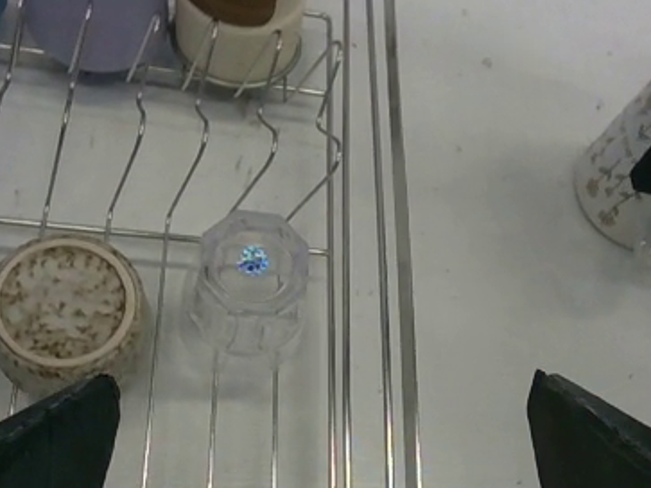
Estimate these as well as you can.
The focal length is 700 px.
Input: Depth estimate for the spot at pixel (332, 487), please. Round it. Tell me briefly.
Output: The depth of the spot at pixel (332, 487) is 34cm.
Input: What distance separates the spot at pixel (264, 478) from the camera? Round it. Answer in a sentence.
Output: From the lens, the spot at pixel (264, 478) is about 34cm away.
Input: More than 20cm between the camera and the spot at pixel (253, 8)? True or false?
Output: True
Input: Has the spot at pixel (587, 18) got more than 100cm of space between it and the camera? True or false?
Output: False
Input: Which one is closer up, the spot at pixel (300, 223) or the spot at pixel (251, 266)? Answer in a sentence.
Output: Comparing how far the spot at pixel (300, 223) and the spot at pixel (251, 266) are from the camera, the nearer is the spot at pixel (251, 266).
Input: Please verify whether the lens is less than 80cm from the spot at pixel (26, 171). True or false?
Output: True
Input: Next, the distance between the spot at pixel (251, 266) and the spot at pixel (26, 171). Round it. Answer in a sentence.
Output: The actual distance between the spot at pixel (251, 266) and the spot at pixel (26, 171) is close to 18cm.
